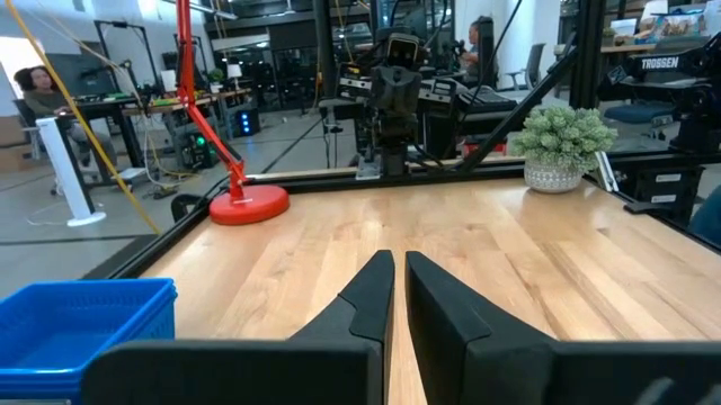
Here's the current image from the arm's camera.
Where does the blue basket at 69,318 sit relative to the end effector, in its frame, along all three axes? Left: 297 millimeters; down: 168 millimeters; forward: 195 millimeters
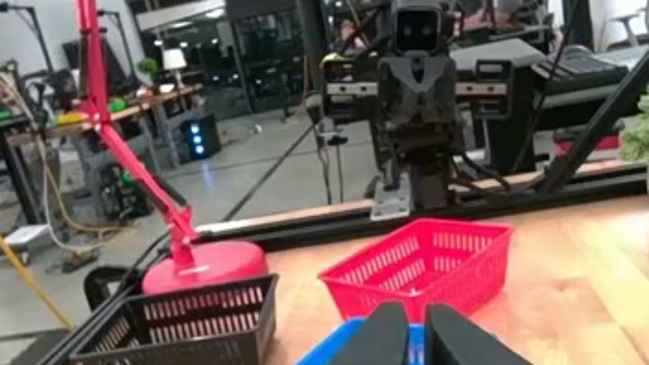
Where does the black basket at 179,343 sit relative to the end effector, in its frame, along all three axes? Left: 146 millimeters; down: 182 millimeters; forward: 306 millimeters
